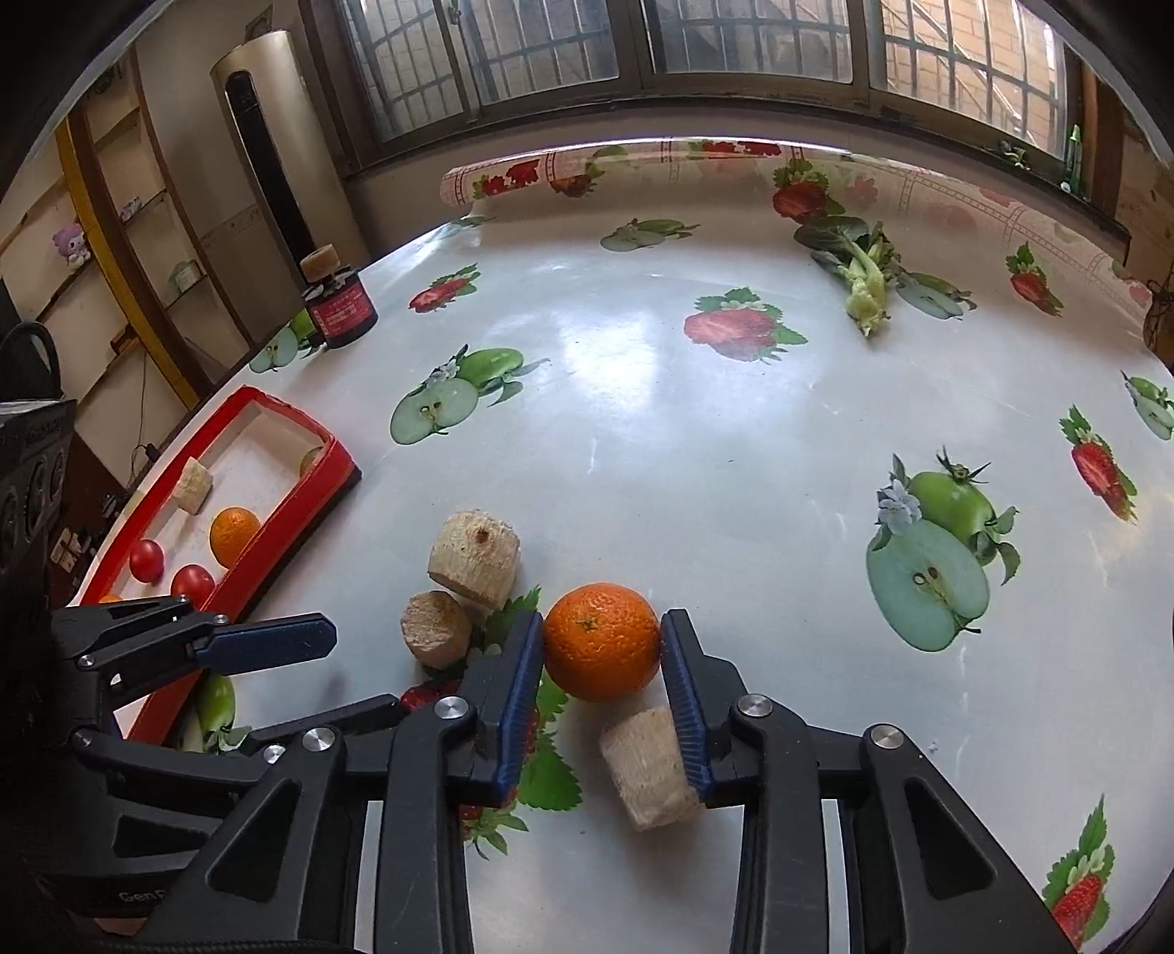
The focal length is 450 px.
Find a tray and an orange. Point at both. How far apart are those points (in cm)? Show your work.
Tray: pixel (254, 442), depth ≈ 27.6 cm
Orange: pixel (601, 630), depth ≈ 12.0 cm
Gap across the image ≈ 28.3 cm
Depth gap = 27.6 − 12.0 = 15.6 cm
Straight-line distance = √(gap across the image² + depth gap²) = √(28.3² + 15.6²) = 32.3 cm
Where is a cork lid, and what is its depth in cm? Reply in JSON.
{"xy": [320, 263], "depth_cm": 28.6}
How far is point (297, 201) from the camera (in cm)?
117.0
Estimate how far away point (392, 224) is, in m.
1.563
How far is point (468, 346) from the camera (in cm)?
28.9
